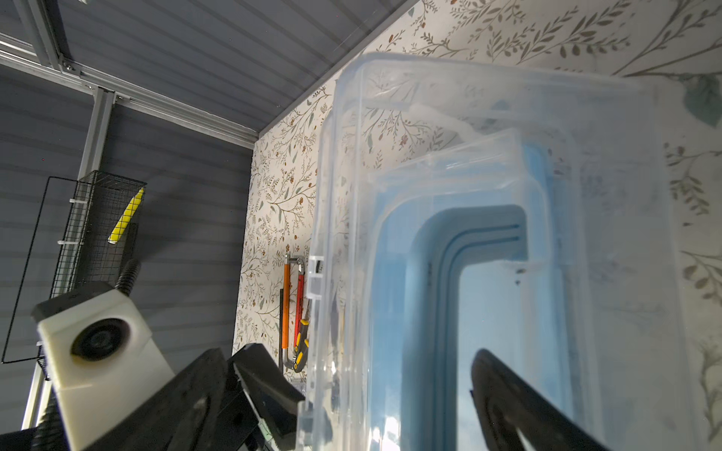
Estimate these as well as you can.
* **range to point (291, 435):** 160 mm
* **nearer of point (183, 435) and point (280, 397):** Point (183, 435)
* **point (637, 237) z-depth:** 179 mm
* **estimated depth of point (175, 163):** 733 mm
* **farther one between point (81, 342) and point (183, 87):** Point (183, 87)
